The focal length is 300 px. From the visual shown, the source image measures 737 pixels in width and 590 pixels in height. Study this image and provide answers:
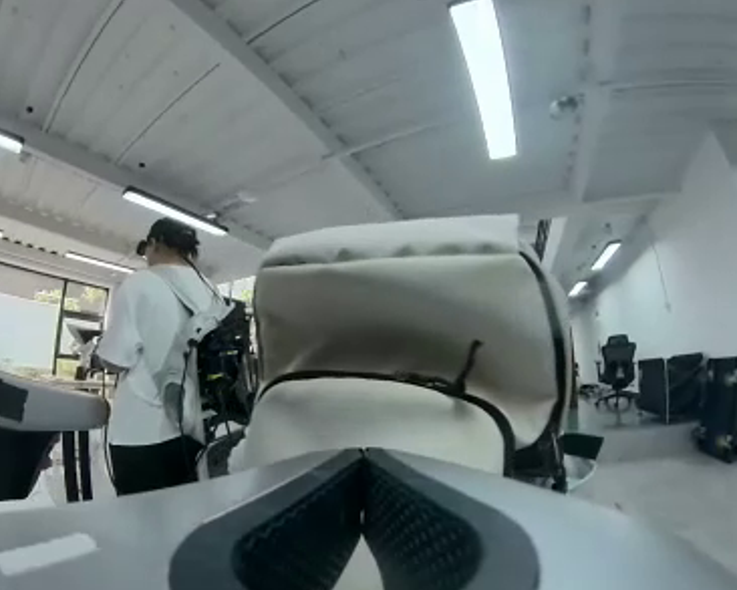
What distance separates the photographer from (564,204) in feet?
9.782

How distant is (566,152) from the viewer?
2460mm

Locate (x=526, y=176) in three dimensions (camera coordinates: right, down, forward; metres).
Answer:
(1.661, -1.257, 2.879)

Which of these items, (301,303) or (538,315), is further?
(301,303)

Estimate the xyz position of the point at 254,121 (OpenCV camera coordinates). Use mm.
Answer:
(-898, -1377, 2144)

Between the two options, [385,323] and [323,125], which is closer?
[385,323]

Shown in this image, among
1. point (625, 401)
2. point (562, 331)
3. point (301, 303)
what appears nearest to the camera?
point (562, 331)

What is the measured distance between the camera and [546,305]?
19.8 centimetres

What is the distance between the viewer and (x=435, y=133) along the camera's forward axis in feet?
7.799

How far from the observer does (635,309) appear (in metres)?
3.627

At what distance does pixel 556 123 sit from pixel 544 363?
111.56 inches

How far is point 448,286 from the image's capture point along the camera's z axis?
0.219 m

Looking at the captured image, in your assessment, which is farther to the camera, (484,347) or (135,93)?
(135,93)

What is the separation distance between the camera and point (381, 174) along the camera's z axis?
9.649 feet

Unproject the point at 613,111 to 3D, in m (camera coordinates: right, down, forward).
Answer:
(1.982, -1.499, 1.855)

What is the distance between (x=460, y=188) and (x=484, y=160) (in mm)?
503

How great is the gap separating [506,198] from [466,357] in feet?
11.845

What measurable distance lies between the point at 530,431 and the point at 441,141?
8.979 feet

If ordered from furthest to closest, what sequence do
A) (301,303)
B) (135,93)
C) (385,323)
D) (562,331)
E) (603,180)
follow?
(603,180) → (135,93) → (301,303) → (385,323) → (562,331)

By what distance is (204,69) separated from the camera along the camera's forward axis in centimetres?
161.4

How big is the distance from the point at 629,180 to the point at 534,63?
6.832 ft

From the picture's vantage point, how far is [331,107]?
2.090 m

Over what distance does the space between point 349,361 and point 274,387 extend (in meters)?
0.081
